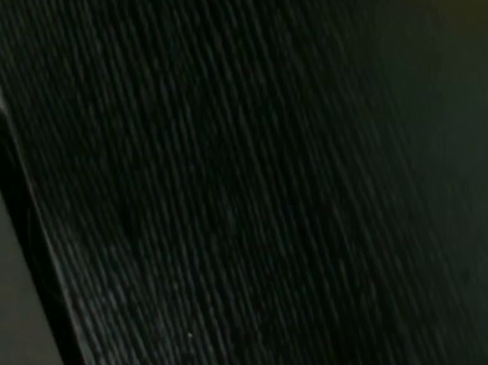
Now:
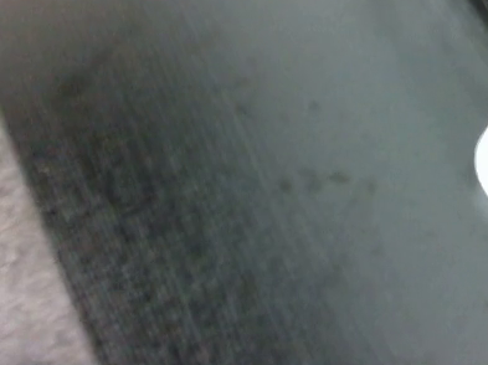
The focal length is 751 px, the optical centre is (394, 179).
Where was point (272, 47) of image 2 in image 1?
out of view
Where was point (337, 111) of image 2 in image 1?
out of view
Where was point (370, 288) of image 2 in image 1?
[353, 115]
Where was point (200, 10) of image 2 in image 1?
out of view
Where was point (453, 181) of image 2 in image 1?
out of view
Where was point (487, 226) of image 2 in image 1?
out of view
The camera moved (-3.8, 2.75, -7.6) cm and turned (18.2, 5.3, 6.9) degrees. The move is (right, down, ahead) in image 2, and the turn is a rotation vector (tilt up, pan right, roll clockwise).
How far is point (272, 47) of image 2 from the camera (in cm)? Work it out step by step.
Match in image 1: out of view, so can't triangulate
Depth by eye ≈ 50.5 cm
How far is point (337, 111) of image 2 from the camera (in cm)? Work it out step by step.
Match in image 1: out of view, so can't triangulate
Depth by eye ≈ 49.6 cm
